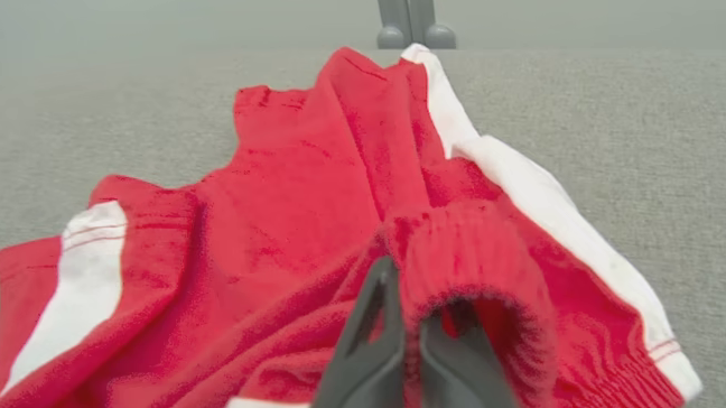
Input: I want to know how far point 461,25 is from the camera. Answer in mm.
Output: 720
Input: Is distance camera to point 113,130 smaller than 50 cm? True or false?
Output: True
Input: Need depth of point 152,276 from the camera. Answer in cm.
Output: 23.4
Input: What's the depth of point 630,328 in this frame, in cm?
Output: 17.0
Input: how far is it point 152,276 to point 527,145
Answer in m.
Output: 0.199
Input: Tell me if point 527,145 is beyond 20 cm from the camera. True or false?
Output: True
